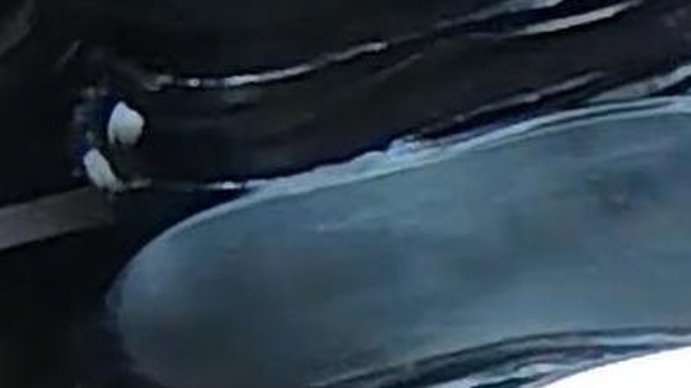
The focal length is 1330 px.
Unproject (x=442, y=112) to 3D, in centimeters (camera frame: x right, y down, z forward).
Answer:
(3.6, -3.1, 50.2)

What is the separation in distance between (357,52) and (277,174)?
0.05 m

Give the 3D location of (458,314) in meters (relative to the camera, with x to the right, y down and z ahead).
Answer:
(0.038, 0.041, 0.449)

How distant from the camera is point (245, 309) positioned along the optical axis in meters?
0.45

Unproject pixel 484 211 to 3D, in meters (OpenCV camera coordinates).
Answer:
(0.050, 0.006, 0.481)

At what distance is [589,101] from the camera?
1.702 feet

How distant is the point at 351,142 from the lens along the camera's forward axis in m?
0.49

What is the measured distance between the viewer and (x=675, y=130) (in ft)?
1.66

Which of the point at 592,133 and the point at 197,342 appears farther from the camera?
the point at 592,133

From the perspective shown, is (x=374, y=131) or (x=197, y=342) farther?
(x=374, y=131)

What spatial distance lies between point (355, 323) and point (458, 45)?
0.12 meters

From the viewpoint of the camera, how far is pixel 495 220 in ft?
1.57

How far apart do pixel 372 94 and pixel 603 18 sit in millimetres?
101

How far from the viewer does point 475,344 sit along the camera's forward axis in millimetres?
438

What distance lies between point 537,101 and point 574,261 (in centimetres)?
8.0

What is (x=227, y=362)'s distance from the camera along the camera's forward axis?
17.23 inches

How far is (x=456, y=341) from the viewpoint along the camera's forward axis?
439 millimetres

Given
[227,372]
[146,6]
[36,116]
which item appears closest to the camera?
[227,372]

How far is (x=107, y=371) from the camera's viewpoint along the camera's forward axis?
0.92 m

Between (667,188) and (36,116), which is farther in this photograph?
(36,116)

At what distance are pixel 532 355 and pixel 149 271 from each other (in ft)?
0.43

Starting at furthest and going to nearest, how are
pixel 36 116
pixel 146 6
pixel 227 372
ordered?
1. pixel 36 116
2. pixel 146 6
3. pixel 227 372

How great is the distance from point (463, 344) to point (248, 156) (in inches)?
4.45
